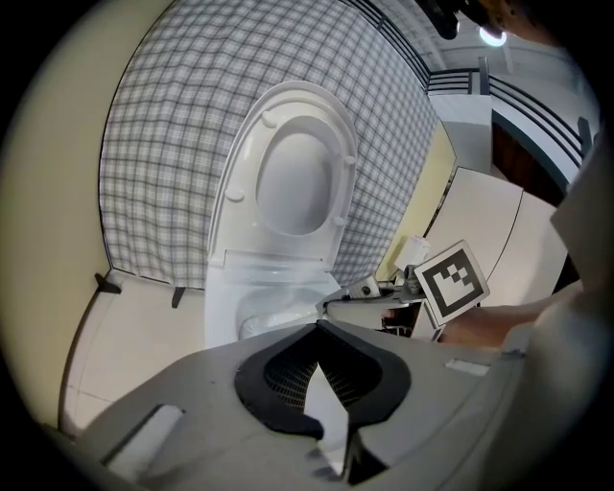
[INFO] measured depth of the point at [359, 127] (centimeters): 57
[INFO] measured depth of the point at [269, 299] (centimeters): 35
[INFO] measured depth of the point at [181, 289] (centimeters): 61
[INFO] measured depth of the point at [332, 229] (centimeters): 45
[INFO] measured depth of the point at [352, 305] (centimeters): 18
